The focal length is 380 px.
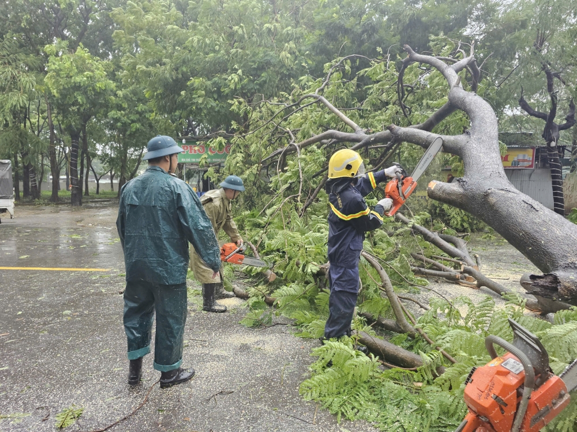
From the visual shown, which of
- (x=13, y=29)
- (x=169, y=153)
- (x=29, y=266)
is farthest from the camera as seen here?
(x=13, y=29)

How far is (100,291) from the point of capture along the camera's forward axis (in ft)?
15.5

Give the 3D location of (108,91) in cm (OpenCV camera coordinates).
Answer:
(-759, -525, 1581)

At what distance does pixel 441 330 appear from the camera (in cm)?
288

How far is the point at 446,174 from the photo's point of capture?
1106 cm

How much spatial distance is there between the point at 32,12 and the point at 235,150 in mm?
15585

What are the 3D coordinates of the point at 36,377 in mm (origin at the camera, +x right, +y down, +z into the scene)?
(-1812, 1165, 2705)

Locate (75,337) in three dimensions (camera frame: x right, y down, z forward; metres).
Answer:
(-1.91, 1.09, 3.38)

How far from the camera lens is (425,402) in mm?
2193

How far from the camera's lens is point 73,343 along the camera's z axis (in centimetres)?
325

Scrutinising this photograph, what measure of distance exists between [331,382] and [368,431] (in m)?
0.36

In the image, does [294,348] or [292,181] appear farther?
[292,181]

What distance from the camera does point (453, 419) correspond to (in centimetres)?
210

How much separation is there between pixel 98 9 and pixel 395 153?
18466mm

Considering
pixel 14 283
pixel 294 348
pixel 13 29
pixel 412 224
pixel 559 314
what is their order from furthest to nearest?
pixel 13 29 > pixel 14 283 > pixel 412 224 > pixel 294 348 > pixel 559 314

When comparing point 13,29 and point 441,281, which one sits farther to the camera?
point 13,29

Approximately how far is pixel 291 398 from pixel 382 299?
4.31 ft

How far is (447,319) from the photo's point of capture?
3551 millimetres

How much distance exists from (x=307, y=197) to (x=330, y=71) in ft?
7.76

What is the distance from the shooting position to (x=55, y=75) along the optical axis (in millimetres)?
13727

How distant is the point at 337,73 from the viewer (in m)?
6.13

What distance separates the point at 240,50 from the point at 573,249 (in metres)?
9.58
